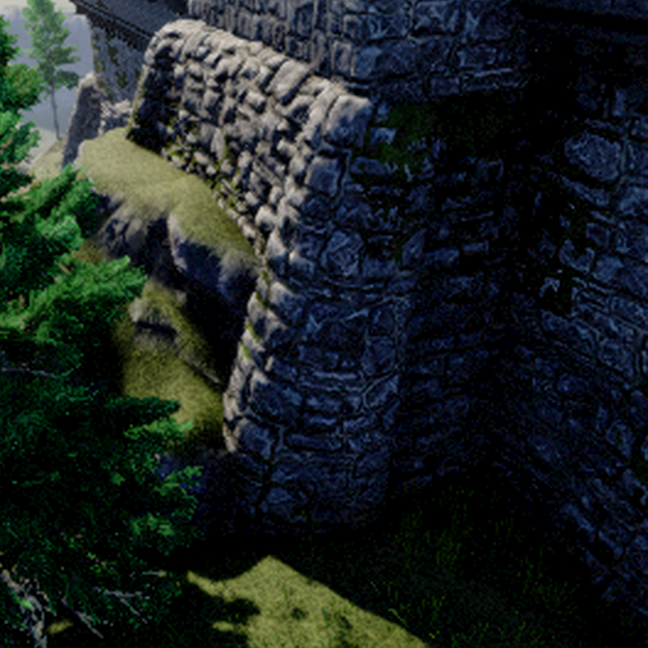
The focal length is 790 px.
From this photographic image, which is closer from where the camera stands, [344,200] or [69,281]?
[69,281]

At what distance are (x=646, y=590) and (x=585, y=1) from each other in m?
9.61

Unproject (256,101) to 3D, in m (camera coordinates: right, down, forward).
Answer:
(-1.49, -4.49, 16.22)

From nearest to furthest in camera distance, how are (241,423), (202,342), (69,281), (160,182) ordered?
(69,281), (241,423), (202,342), (160,182)

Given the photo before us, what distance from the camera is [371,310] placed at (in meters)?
14.2

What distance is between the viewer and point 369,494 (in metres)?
15.5

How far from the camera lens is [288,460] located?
14.7 meters

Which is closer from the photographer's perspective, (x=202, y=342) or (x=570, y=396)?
(x=570, y=396)

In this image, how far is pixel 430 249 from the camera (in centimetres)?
1510

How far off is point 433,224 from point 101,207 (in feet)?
28.6

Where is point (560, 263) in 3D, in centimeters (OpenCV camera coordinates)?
(416, -106, 1549)

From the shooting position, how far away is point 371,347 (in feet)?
47.0

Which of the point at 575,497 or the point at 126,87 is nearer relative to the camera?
the point at 575,497

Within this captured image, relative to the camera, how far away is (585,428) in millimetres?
15565

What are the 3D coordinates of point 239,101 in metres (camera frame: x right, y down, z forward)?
(-1.93, -4.73, 17.00)

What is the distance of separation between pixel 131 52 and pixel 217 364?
87.1 feet

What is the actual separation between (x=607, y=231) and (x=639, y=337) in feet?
6.09

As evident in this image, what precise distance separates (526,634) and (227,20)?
14469mm

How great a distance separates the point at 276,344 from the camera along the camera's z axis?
14442 mm

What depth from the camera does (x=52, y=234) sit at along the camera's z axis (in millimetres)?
6950

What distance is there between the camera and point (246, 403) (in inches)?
590

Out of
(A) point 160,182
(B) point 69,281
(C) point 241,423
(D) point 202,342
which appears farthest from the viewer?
(A) point 160,182

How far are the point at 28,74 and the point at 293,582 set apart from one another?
449 inches
